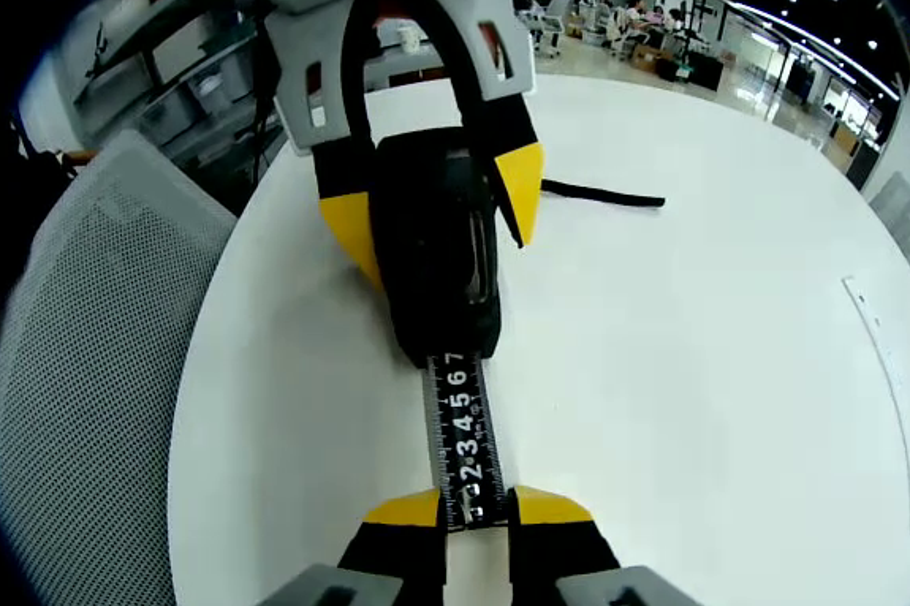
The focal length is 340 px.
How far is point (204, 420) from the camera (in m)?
0.141
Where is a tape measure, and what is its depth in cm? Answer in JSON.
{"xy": [467, 467], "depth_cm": 12.0}
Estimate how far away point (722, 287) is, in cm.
17.8
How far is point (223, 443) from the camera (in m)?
0.135
